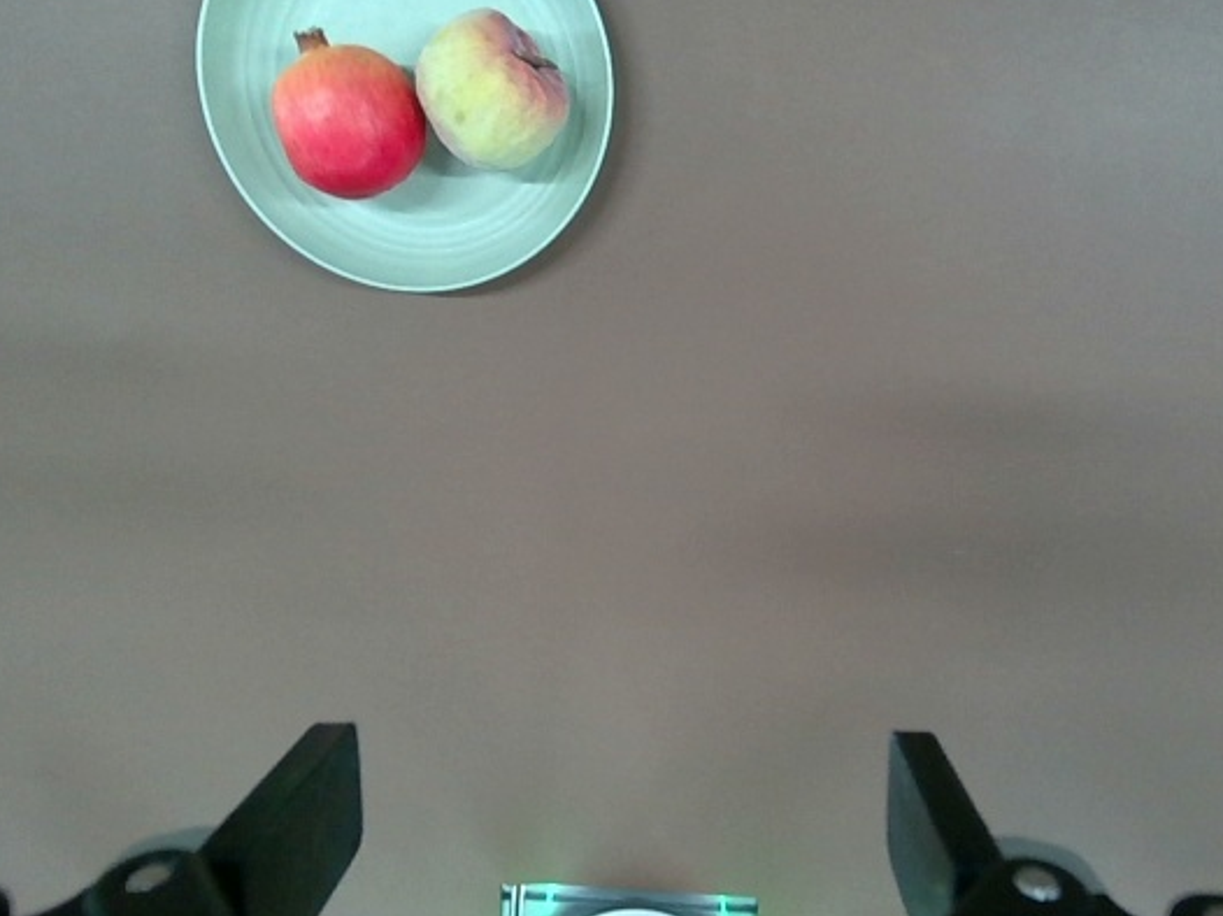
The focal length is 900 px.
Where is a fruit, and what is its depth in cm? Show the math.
Pixel: (347, 112)
Edge pixels: (318, 189), (377, 52)
Span in pixels = √((377 − 318)² + (189 − 52)²) = 149 px
Real span ≈ 7.6 cm
Depth = focal length × real span / span in pixels = 900 × 7.6 / 149 = 45.9 cm
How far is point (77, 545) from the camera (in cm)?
58.8
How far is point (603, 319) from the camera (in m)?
0.556
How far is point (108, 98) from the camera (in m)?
0.513
